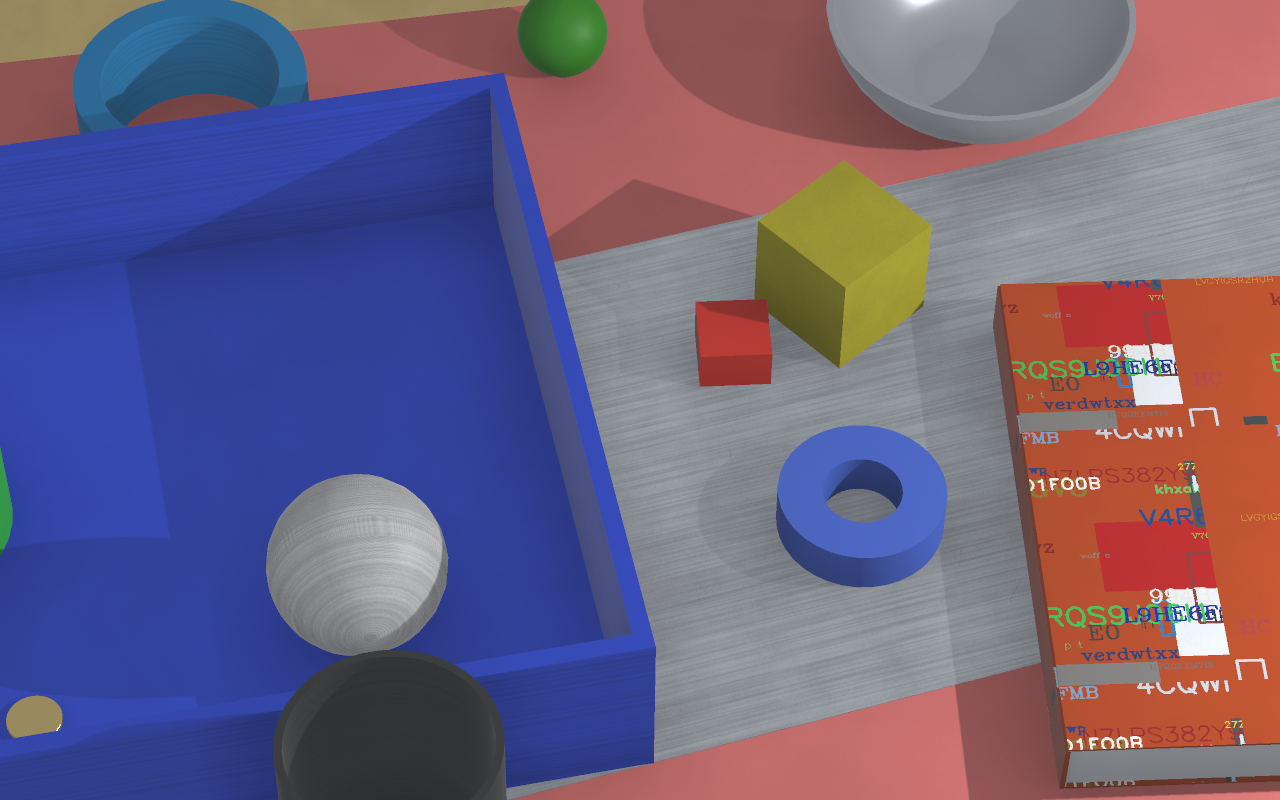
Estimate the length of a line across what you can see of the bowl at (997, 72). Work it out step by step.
Actual span ≈ 11.5 cm
Edge pixels: (849, 72), (1117, 72)
Apparent span = 1117 - 849 = 268 px
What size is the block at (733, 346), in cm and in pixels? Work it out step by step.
Actual span ≈ 3.5 cm
Edge pixels: (732, 300), (735, 384)
Apparent span = √((735 - 732)² + (384 - 300)²) = 84 px
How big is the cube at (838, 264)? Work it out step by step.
Actual span ≈ 7.0 cm
Edge pixels: (789, 329), (892, 196)
Apparent span = √((892 - 789)² + (329 - 196)²) = 168 px
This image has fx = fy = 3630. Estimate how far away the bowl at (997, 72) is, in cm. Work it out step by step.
Depth = focal length · actual span / apparent span = 3630 · 11.5 / 268 = 155.8 cm
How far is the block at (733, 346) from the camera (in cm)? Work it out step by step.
Depth = focal length · actual span / apparent span = 3630 · 3.5 / 84 = 151.2 cm
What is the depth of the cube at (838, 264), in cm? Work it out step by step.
Depth = focal length · actual span / apparent span = 3630 · 7.0 / 168 = 151.2 cm
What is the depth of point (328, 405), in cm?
148.7
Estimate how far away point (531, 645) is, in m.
1.41
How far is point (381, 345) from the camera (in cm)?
150.8
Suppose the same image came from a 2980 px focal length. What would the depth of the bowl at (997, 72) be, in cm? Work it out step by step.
Depth = focal length · actual span / apparent span = 2980 · 11.5 / 268 = 127.9 cm
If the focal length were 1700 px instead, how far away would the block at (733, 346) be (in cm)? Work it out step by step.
Depth = focal length · actual span / apparent span = 1700 · 3.5 / 84 = 70.8 cm
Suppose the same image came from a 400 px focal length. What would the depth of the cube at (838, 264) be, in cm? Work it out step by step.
Depth = focal length · actual span / apparent span = 400 · 7.0 / 168 = 16.7 cm
